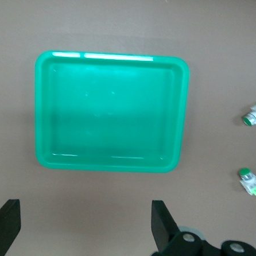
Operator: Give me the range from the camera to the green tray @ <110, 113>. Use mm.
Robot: about 522mm
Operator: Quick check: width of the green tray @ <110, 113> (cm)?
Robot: about 33.3cm
